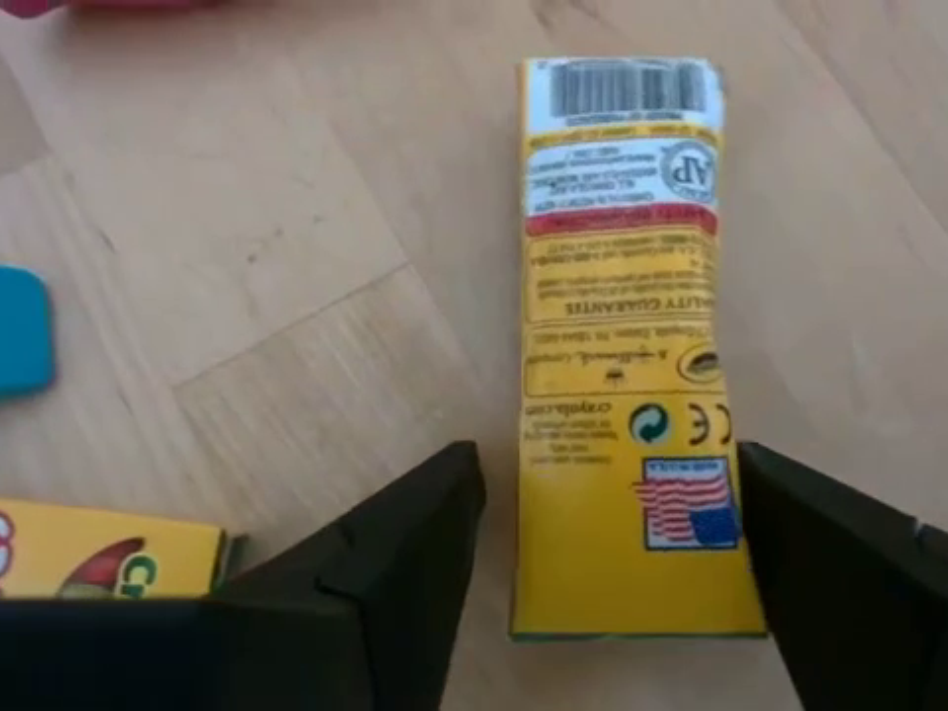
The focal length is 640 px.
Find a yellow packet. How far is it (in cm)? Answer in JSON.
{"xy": [627, 356], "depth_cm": 8.9}
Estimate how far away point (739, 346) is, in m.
0.110
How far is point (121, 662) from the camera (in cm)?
3.6
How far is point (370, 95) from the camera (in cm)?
11.1
